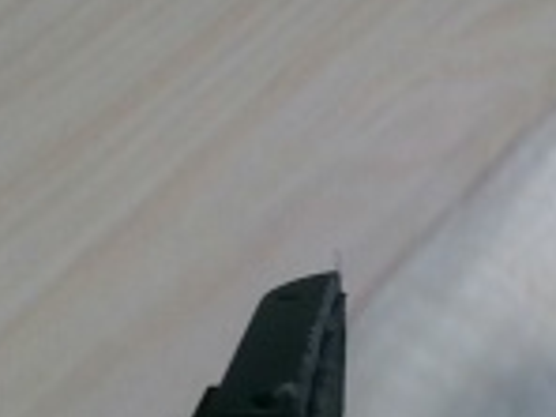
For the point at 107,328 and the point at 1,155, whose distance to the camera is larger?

The point at 1,155

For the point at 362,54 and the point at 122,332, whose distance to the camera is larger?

The point at 362,54

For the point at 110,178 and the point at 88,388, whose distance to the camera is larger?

The point at 110,178

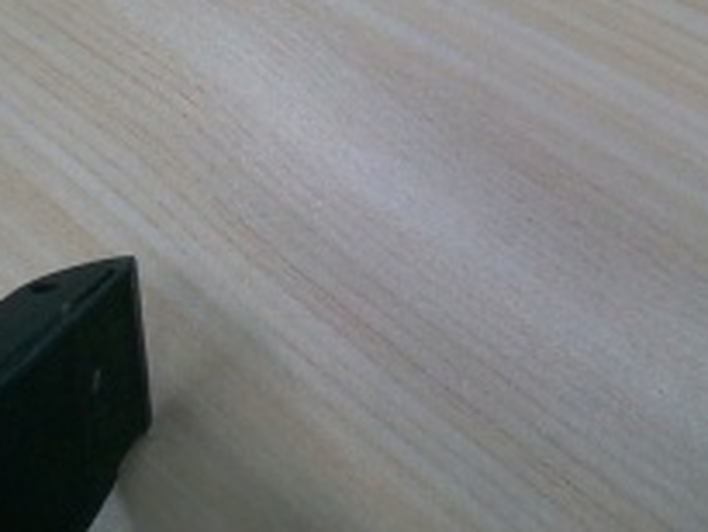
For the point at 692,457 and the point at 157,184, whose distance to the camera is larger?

The point at 157,184

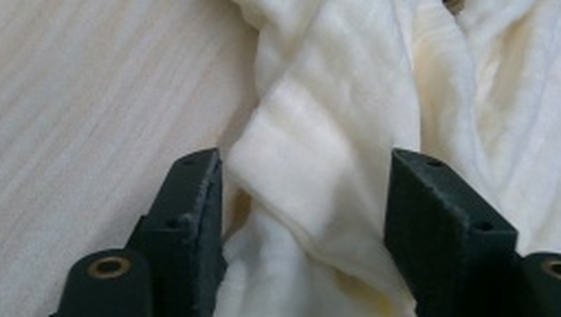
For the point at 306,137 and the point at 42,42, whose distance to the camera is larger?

The point at 42,42

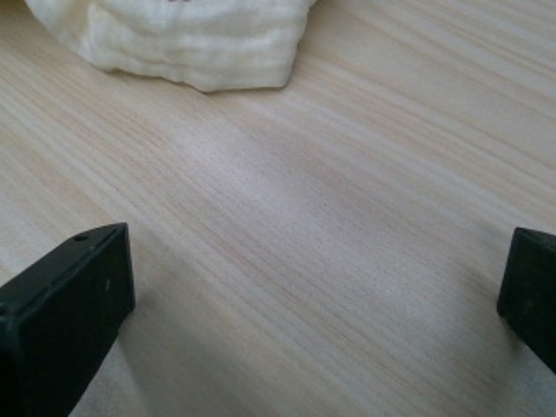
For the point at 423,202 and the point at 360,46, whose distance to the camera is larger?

The point at 360,46

